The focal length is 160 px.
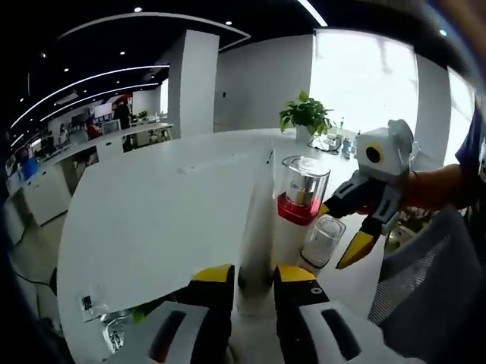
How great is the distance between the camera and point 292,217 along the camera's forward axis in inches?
5.13

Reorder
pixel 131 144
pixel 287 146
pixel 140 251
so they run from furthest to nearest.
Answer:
pixel 131 144 → pixel 287 146 → pixel 140 251

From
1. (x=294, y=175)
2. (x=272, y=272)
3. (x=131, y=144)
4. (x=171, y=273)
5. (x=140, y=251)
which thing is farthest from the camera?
(x=131, y=144)

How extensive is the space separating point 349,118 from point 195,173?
2.229 meters

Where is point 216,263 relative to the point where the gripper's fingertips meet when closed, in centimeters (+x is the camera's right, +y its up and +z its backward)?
(-4.7, -5.7, -9.4)

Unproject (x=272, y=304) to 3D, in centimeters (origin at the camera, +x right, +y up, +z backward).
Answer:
(2.8, -14.2, -16.4)

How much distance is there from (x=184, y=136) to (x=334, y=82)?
8.312ft

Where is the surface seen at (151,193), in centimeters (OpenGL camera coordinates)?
(-26.6, -0.7, -36.9)

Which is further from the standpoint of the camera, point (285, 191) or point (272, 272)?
point (285, 191)

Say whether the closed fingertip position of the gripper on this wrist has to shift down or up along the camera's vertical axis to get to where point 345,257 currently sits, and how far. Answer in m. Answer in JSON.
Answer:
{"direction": "down", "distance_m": 0.021}

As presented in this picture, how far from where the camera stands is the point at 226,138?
98.8 cm

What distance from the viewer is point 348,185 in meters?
0.202

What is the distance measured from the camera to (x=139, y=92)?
366.5 cm

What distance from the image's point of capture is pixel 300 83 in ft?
6.576

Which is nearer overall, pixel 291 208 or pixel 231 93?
pixel 291 208

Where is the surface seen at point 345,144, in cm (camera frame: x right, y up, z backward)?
(67.4, 33.9, -96.2)

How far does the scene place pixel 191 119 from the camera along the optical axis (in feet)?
7.843

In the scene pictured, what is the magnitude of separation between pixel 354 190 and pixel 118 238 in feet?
1.350

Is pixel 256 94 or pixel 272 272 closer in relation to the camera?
pixel 272 272

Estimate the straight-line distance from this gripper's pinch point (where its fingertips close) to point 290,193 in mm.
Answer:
61

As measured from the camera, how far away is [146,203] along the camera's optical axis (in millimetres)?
331

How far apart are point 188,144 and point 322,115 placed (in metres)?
0.901

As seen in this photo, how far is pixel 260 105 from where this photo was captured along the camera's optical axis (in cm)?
260.5

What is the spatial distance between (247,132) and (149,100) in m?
5.134

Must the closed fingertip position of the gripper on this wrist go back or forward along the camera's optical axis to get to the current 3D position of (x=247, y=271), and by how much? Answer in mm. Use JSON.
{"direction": "back", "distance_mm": 25}

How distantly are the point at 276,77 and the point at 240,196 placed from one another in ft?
8.897

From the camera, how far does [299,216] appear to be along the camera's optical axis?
0.128 metres
